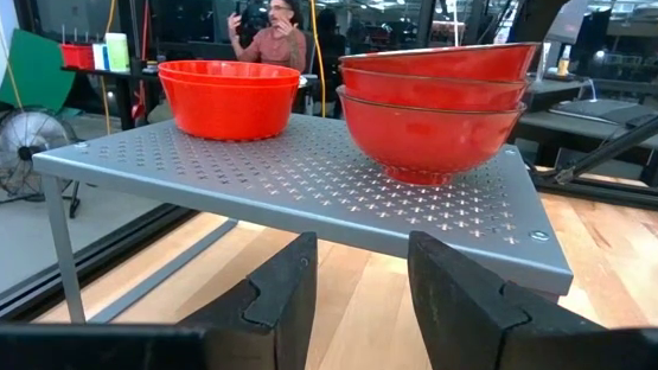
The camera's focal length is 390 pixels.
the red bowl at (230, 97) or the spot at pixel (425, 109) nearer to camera The spot at pixel (425, 109), by the look of it.
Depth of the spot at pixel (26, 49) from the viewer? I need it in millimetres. Its depth is about 3270 millimetres.
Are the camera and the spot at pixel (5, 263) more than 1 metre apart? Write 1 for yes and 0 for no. 1
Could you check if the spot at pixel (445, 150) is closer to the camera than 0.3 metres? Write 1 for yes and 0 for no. 1
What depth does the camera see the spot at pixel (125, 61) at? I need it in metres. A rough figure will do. 2.58 metres or so.
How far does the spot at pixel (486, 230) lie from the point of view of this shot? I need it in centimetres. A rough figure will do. Roughly 20 centimetres.
